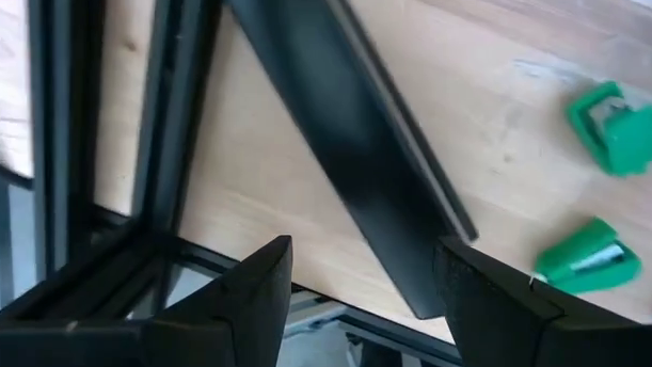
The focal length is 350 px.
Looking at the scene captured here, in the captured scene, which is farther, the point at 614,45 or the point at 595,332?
the point at 614,45

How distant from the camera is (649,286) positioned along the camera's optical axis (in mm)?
167

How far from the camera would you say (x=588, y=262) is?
160 millimetres

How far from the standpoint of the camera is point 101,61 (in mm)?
169

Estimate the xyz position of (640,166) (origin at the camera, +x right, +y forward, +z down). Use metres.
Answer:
(0.130, 0.140, -0.007)

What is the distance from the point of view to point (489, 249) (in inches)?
7.05

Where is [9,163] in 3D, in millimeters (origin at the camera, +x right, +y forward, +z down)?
(-189, 205, -12)

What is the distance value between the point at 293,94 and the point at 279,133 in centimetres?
5.0

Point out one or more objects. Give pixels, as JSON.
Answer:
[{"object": "black frame bar", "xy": [347, 150]}]

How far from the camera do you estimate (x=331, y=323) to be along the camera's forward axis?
20.4 cm

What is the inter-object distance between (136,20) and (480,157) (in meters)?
0.17

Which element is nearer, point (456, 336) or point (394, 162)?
point (456, 336)

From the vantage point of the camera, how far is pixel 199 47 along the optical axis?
155 millimetres

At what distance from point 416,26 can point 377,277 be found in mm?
133

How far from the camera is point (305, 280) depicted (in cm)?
21.0

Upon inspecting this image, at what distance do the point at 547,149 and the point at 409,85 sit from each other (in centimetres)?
7.0

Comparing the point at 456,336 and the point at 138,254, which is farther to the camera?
the point at 138,254

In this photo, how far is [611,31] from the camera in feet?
0.44
